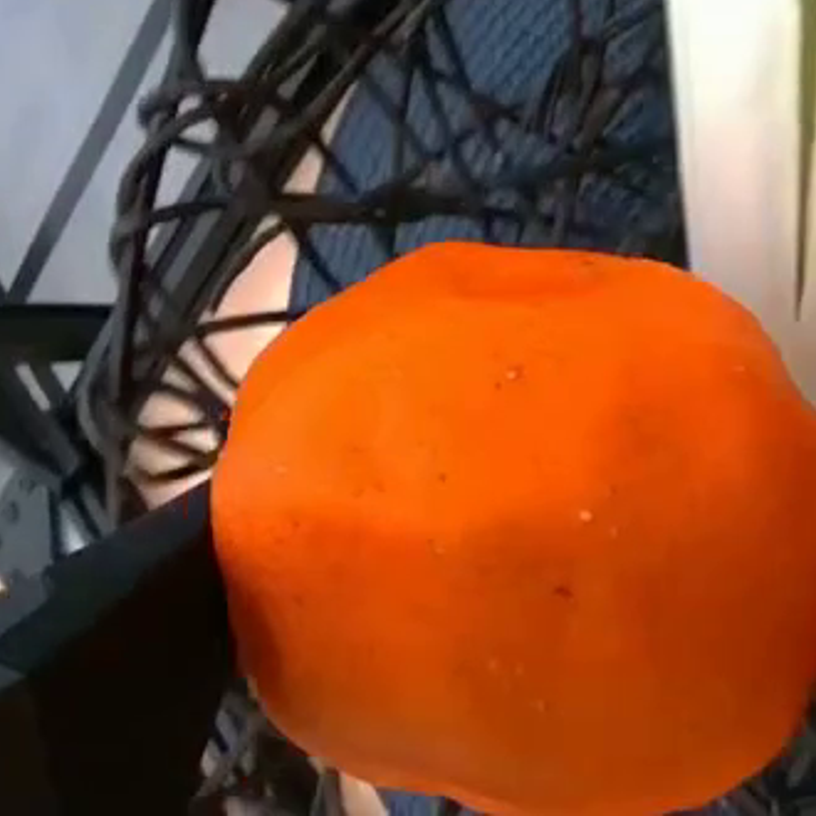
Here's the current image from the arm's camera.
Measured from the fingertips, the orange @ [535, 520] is 1.5in away.
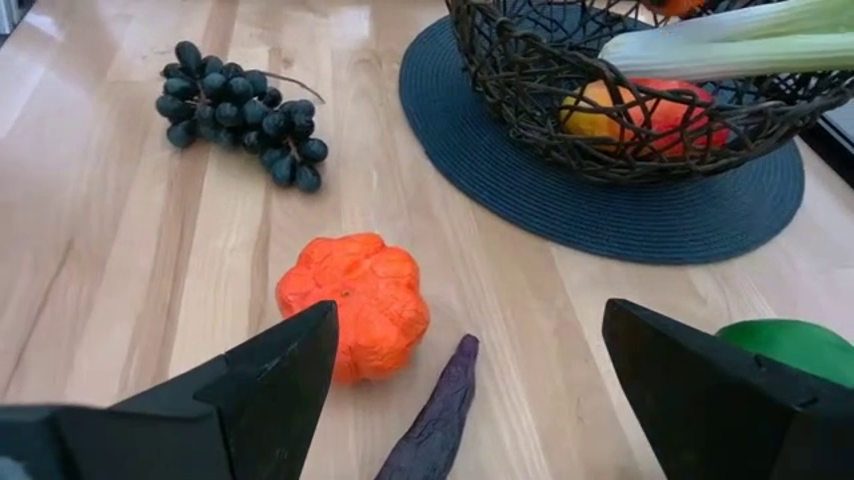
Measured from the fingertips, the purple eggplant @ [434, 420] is 4.6in away.
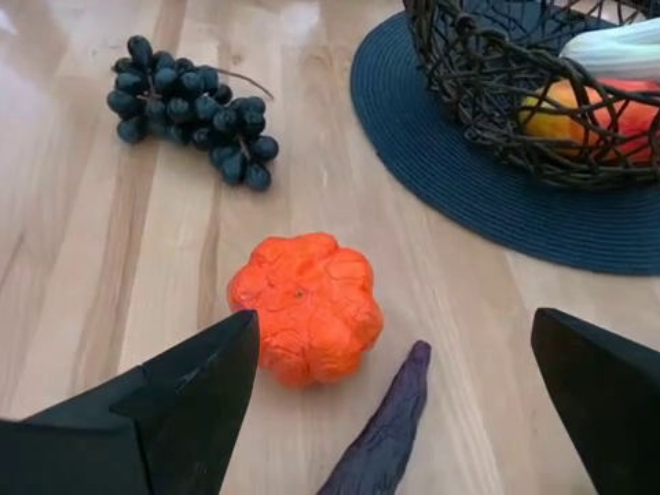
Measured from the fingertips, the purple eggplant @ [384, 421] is 4.5in away.
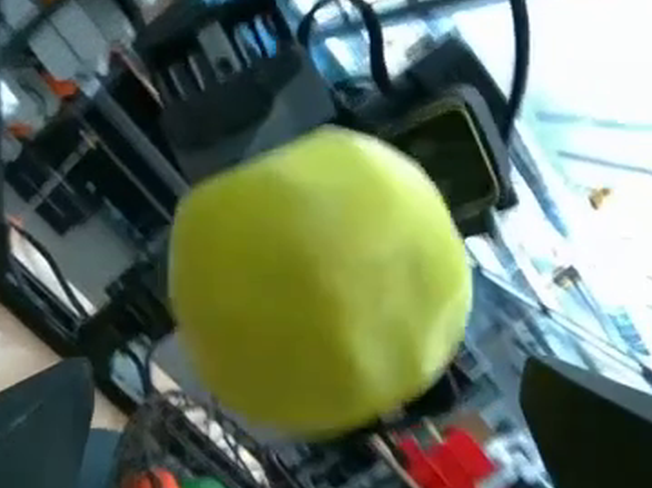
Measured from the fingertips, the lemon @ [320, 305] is 0.7in away.
